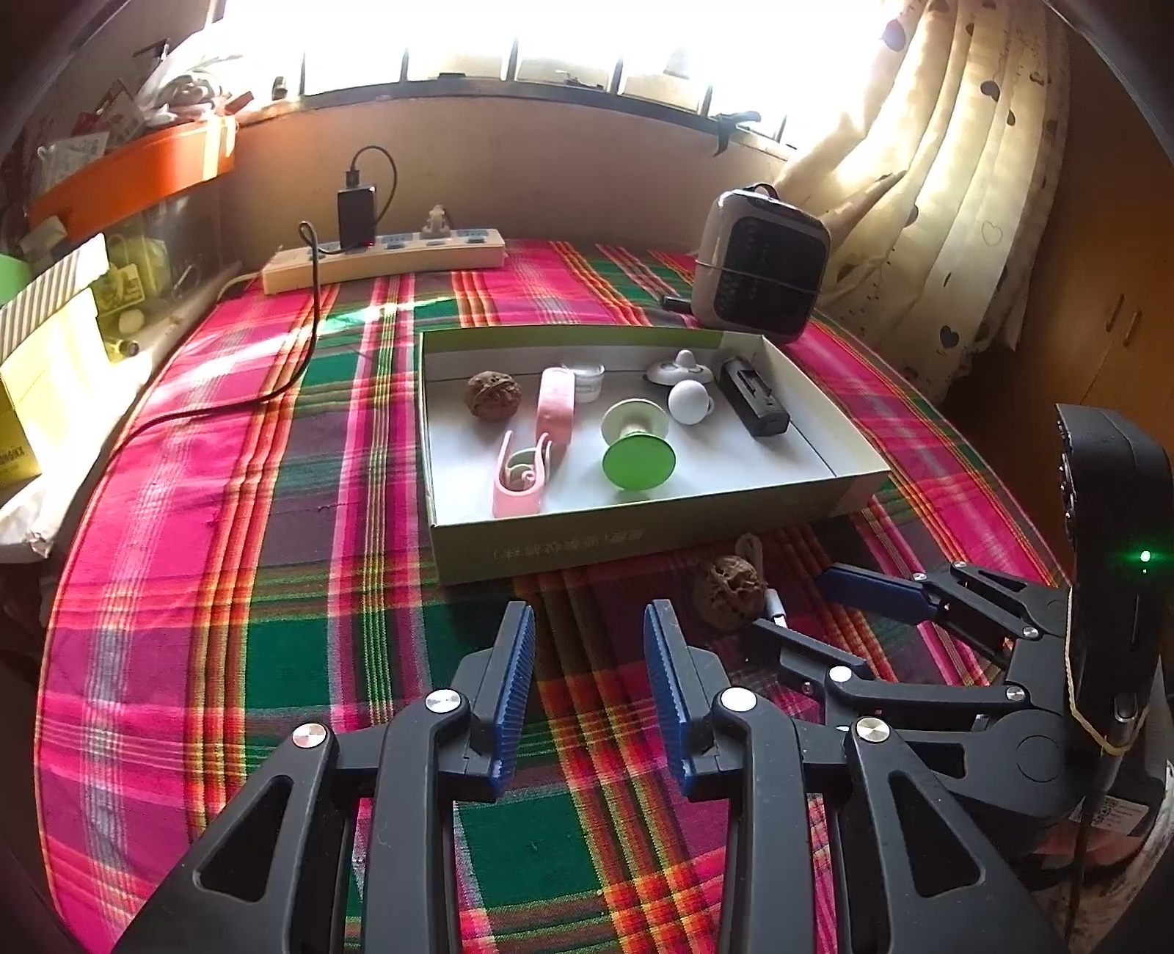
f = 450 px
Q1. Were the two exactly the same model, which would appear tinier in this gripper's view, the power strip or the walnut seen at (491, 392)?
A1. the power strip

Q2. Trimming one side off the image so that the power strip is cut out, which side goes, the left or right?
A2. left

